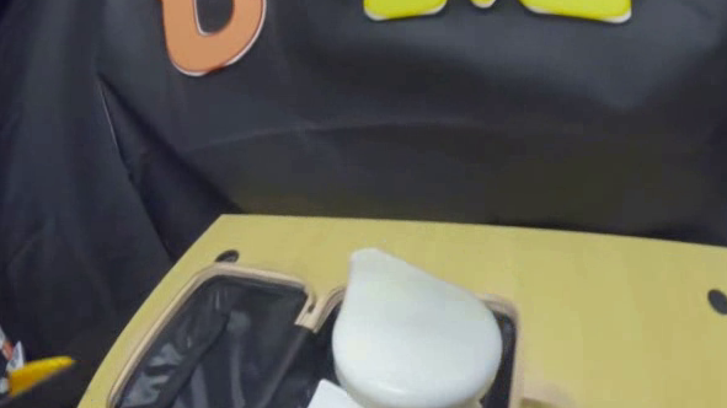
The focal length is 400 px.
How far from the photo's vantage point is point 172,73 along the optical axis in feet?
1.953

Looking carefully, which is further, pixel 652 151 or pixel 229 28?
pixel 229 28

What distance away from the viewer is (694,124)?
37.3cm

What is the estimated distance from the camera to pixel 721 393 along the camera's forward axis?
0.231m

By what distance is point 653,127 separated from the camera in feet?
1.333

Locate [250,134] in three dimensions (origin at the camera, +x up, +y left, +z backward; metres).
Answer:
(0.136, 0.191, -0.628)

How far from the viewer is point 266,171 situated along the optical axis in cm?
67.3

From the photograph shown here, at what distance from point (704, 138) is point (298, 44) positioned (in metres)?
0.581

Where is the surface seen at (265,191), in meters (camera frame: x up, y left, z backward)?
(0.031, 0.183, -0.707)

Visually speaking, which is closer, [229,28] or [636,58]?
[636,58]

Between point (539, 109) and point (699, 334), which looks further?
point (539, 109)

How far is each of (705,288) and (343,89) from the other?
603 mm

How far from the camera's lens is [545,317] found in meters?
0.409

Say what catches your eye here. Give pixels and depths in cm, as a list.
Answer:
- open suitcase [197,387]: 35.9 cm
- pump bottle [411,387]: 6.9 cm

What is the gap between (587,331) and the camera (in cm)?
37.2

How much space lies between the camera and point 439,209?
61.4 centimetres

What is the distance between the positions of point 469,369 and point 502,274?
0.461 meters

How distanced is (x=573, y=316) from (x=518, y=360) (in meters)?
0.170
